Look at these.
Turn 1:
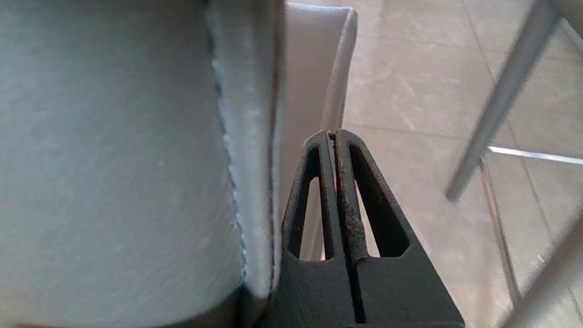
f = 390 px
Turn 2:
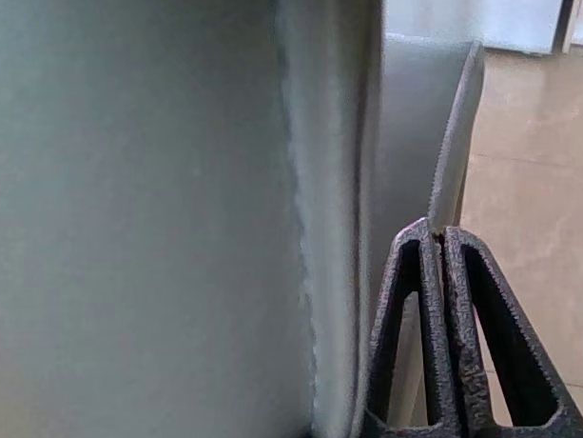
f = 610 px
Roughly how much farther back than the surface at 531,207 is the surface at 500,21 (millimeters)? ~553 mm
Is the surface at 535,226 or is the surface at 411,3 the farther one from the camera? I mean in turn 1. the surface at 411,3
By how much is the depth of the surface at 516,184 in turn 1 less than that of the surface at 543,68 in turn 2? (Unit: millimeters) 591 mm
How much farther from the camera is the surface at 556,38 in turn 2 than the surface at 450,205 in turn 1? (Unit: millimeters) 703 mm
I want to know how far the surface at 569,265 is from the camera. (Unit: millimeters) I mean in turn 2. ~1052 mm
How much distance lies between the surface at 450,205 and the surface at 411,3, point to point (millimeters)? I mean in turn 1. ~1253 mm
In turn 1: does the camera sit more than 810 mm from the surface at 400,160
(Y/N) Y
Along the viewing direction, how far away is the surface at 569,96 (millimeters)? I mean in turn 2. ~1522 mm
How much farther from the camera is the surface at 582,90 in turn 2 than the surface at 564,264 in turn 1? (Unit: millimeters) 1025 mm
